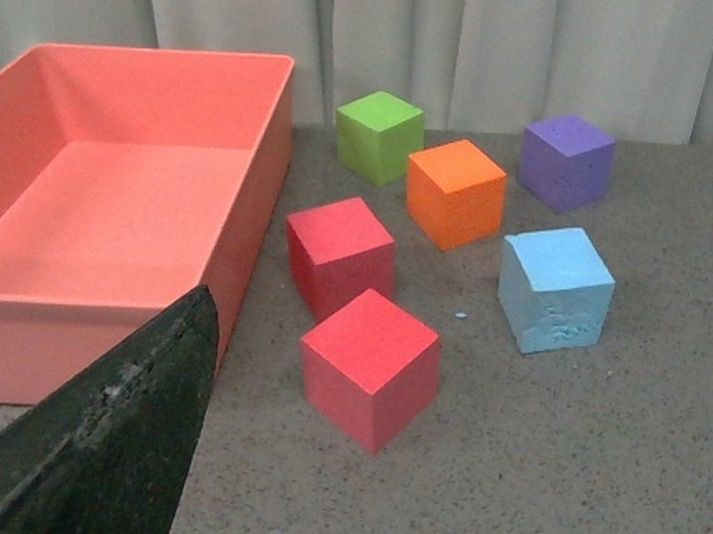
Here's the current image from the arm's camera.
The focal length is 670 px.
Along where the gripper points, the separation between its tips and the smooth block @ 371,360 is 7.8 in.
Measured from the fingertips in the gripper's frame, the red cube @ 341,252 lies 2.7 in left, 7.7 in down and 11.5 in forward.
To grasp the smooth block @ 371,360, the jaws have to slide left.
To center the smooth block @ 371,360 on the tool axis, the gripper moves 1.6 in left and 8.0 in down.
